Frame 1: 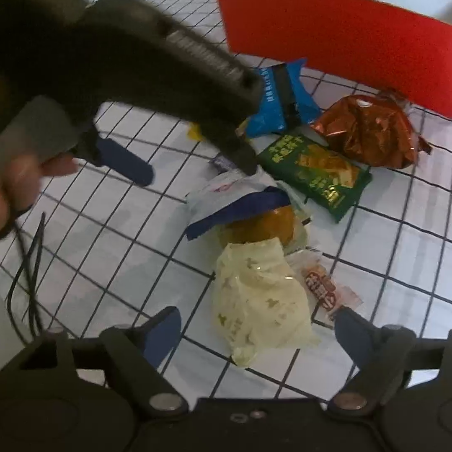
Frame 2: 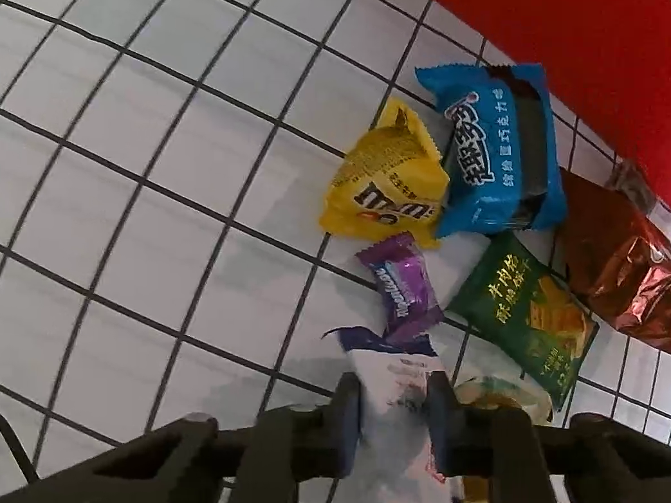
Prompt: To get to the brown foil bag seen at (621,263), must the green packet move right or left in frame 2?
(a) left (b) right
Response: b

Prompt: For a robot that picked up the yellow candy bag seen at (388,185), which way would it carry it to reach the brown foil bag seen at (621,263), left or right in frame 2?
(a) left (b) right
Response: b

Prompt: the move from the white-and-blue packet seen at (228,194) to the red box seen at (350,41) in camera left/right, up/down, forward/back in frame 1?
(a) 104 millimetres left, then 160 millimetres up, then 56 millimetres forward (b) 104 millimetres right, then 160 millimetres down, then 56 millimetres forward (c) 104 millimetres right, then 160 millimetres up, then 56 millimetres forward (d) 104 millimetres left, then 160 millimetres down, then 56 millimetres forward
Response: c

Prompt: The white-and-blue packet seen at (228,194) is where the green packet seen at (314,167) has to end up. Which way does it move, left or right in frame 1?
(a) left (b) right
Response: a

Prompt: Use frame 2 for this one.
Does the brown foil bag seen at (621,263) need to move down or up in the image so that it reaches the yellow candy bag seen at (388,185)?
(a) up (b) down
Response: a

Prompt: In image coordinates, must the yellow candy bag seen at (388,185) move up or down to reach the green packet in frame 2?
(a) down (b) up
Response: a

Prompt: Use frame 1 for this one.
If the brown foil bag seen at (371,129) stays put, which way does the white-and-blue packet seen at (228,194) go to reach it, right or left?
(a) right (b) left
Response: a

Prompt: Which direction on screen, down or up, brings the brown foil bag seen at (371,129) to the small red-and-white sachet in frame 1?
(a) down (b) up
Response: a

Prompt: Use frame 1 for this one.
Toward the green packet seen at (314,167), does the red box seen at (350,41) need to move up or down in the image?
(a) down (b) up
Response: a

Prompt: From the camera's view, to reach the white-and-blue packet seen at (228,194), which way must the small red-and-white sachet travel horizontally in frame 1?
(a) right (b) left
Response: b

